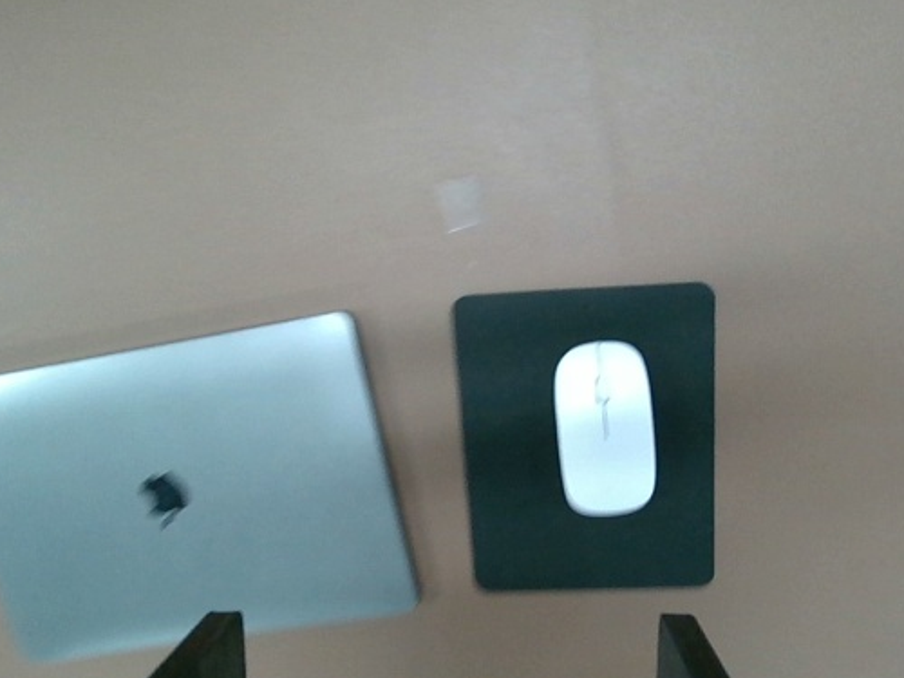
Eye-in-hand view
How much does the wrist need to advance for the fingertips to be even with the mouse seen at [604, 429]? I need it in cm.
29 cm
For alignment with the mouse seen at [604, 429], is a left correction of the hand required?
no
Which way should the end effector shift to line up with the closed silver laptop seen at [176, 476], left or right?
left
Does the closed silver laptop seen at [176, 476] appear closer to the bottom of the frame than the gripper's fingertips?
no
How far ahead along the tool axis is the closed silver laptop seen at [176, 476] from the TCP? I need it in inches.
12 in
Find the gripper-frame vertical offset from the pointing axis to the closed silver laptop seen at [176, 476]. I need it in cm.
4 cm down
